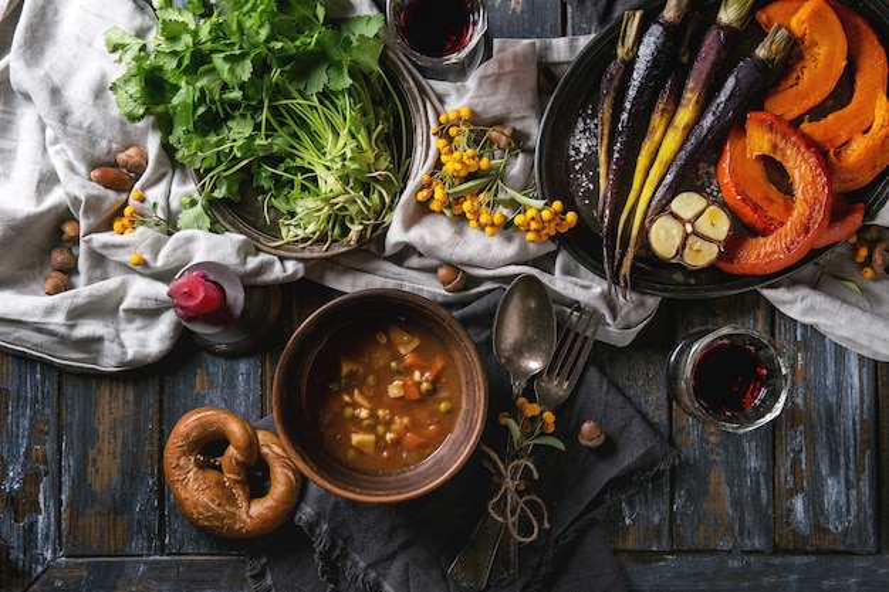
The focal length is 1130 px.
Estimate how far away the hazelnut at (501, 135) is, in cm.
85.8
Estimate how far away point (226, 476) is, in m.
0.87
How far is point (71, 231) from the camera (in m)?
0.89
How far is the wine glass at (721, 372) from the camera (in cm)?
84.5
